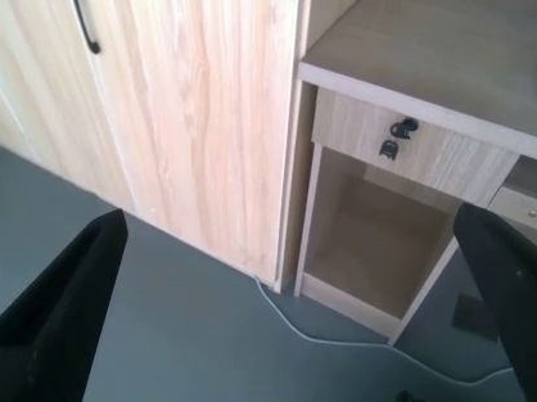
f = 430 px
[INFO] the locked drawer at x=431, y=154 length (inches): 11.2
